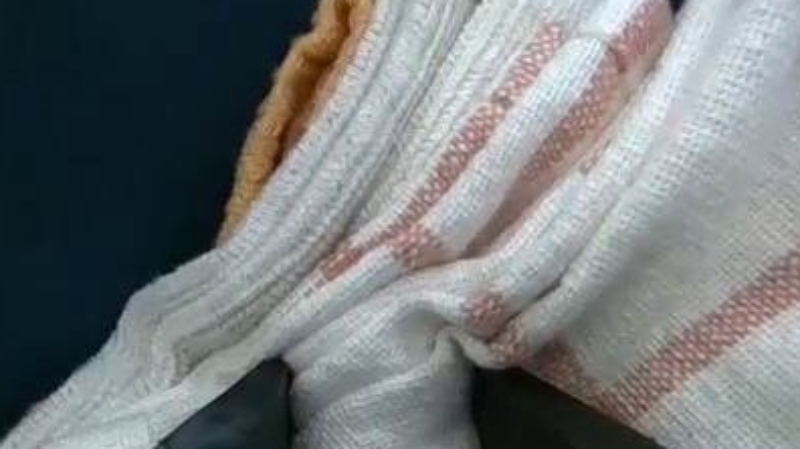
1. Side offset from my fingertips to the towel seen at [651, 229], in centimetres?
3.4 right
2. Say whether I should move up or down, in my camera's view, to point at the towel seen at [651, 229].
up
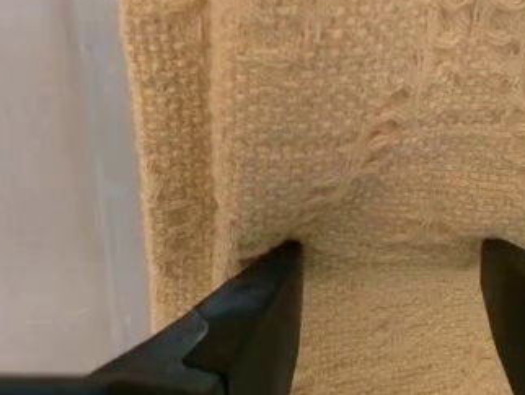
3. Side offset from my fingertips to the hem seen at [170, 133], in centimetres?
4.0 left
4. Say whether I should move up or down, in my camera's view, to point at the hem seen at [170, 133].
up
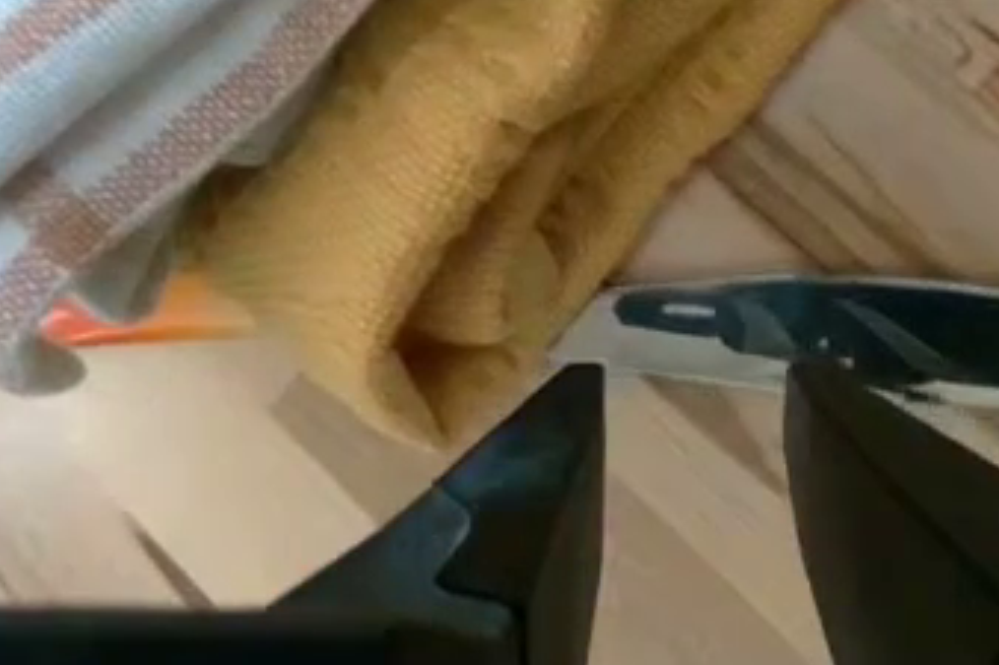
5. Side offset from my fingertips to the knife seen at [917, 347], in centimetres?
3.7 right
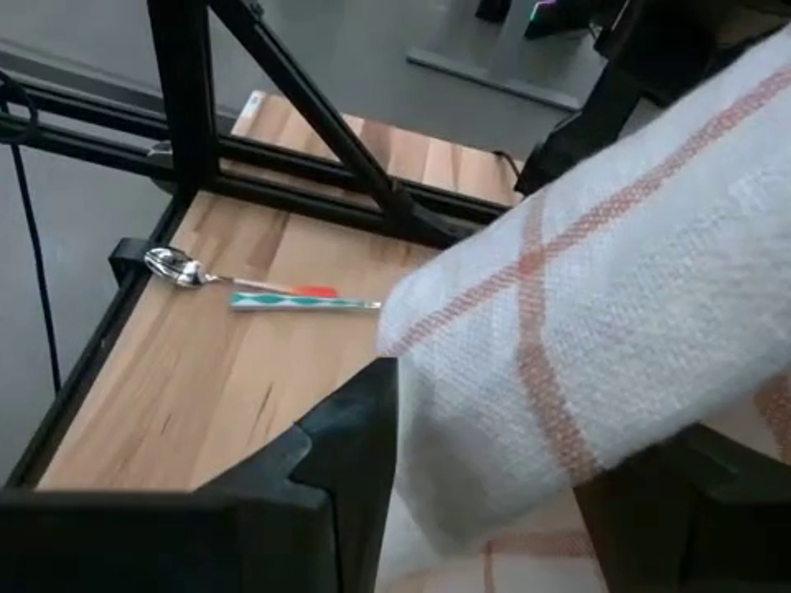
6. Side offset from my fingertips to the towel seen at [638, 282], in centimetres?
2.2 right
